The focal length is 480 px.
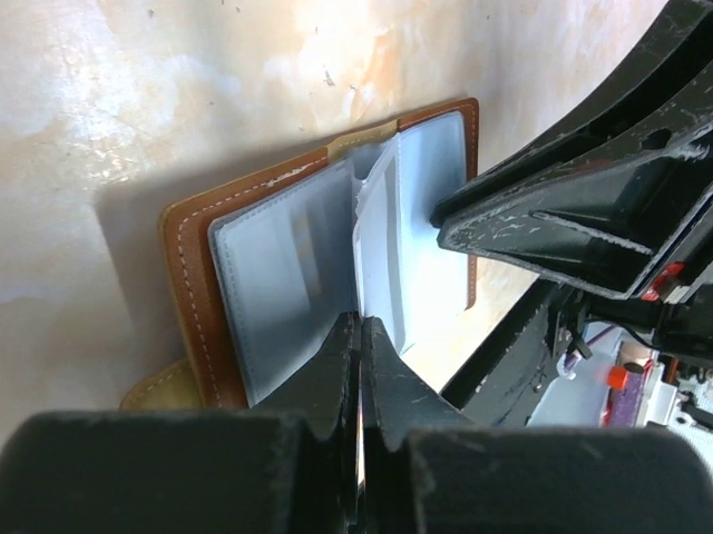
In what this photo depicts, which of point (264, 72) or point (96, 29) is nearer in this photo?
point (96, 29)

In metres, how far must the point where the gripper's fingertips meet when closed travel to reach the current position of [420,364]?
0.10

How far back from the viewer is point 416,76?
178 mm

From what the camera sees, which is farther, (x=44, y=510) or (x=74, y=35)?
(x=74, y=35)

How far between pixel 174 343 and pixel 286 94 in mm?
74

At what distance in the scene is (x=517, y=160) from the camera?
0.615 ft

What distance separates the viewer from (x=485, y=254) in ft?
0.62

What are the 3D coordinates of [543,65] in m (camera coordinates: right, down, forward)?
(0.106, -0.115, 0.270)

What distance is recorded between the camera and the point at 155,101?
0.345 feet

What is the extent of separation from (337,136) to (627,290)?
12.9 centimetres

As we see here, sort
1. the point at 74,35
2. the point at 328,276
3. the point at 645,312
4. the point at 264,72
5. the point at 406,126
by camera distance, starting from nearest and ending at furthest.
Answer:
the point at 74,35
the point at 264,72
the point at 328,276
the point at 406,126
the point at 645,312

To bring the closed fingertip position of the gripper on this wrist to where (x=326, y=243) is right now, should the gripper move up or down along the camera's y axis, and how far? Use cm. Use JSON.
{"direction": "up", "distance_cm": 2.7}

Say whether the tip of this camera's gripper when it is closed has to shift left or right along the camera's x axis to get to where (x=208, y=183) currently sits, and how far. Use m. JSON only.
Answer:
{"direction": "left", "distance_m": 0.038}

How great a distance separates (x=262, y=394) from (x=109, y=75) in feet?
0.30

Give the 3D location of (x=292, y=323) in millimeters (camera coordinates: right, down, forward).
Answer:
(-19, 17, 145)

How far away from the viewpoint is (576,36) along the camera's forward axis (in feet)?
0.98

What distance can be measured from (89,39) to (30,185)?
3.0cm

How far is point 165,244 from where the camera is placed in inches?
4.32

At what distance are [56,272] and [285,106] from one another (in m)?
0.07

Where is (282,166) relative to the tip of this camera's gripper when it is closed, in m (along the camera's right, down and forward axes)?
(-0.021, -0.048, -0.014)

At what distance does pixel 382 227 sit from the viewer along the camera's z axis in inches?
6.72

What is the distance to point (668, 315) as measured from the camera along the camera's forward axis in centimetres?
41.4

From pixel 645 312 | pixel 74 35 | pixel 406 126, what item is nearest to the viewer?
pixel 74 35

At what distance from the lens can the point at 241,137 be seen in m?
0.12

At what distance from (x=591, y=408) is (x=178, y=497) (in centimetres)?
82.6

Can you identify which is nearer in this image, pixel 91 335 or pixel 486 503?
pixel 486 503

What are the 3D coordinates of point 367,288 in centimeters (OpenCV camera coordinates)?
(0.4, 0.7, 16.6)
